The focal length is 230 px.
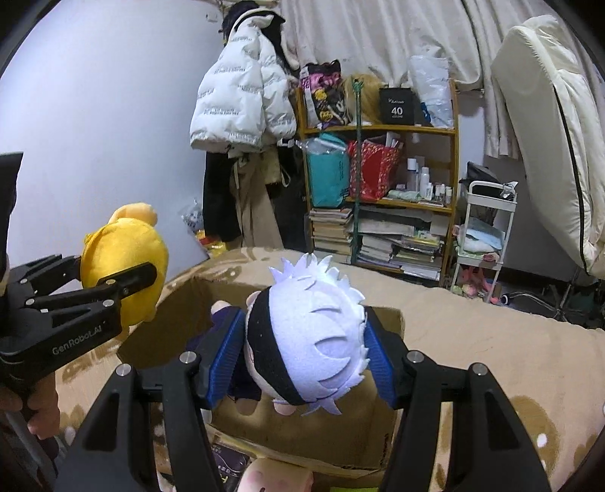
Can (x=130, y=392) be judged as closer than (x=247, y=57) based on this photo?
Yes

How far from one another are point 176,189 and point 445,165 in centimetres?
138.1

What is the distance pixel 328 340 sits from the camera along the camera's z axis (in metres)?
0.10

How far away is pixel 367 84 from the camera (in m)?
0.78

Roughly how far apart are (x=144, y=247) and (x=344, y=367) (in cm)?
16.2

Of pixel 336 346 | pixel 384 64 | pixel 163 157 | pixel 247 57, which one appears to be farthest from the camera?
pixel 163 157

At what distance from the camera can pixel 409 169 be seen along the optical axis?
89.9cm

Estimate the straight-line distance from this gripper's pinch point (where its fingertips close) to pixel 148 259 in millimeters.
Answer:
127

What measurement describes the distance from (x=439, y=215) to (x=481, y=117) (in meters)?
0.57

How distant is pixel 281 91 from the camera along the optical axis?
2.675ft

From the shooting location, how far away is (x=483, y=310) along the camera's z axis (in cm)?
31.5

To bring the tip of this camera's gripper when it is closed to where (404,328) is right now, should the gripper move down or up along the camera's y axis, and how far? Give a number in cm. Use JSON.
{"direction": "down", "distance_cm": 2.8}

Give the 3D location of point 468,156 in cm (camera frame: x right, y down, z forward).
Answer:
(81.7, -46.5, 85.8)

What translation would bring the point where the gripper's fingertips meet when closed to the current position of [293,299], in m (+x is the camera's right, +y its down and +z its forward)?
(-0.005, -0.014, -0.021)

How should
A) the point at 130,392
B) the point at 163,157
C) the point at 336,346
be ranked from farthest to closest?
the point at 163,157 > the point at 336,346 > the point at 130,392

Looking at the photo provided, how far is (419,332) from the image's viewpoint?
305 millimetres

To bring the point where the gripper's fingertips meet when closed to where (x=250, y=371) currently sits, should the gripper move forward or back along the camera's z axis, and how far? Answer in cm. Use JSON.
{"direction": "back", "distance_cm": 2.6}

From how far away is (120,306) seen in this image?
0.361 feet

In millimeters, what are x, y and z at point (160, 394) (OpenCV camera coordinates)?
(-48, 48, 57)

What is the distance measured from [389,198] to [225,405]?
0.96m

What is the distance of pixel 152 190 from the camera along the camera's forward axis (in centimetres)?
99.4

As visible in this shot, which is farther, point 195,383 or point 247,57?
point 247,57

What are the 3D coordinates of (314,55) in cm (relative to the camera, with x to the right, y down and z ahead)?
(6.7, -105.0, 92.3)

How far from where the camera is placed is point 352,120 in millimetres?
894

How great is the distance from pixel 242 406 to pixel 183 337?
0.18 metres

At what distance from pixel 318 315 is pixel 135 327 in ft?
0.67

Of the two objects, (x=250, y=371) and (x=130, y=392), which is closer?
(x=130, y=392)
